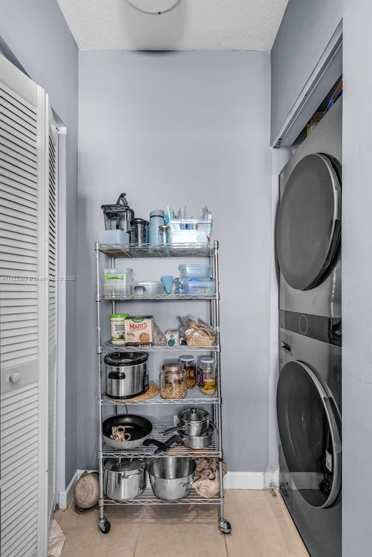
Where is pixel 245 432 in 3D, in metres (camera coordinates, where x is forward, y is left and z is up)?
(1.96, -0.36, -0.92)

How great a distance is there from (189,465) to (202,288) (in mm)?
944

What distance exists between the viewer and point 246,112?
1.98m

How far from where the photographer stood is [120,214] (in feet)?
5.70

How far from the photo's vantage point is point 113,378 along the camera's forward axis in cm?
163

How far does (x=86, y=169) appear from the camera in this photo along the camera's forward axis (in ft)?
6.55

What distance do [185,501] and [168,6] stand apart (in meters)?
2.36

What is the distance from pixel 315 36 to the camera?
1.26m

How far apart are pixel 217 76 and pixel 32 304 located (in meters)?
1.70

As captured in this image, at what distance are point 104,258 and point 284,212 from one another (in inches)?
41.8

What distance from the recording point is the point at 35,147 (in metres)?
1.28

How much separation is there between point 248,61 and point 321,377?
6.09 ft

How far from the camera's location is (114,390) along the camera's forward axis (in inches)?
64.3

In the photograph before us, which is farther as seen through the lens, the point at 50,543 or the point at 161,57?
the point at 161,57

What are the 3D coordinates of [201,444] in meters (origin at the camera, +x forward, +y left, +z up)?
(1.67, -0.08, -0.85)

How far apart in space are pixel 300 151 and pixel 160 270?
99cm

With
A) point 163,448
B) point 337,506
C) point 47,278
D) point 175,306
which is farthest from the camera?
point 175,306

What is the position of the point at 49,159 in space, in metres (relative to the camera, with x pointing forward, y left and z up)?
(1.42, 0.60, 0.52)

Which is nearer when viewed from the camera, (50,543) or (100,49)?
(50,543)

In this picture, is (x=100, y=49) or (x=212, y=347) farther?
(x=100, y=49)

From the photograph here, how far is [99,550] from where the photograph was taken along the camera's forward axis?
1482 millimetres

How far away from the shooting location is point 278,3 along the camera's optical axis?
5.45 ft

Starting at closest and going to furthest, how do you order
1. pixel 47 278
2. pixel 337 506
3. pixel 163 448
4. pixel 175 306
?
pixel 337 506, pixel 47 278, pixel 163 448, pixel 175 306
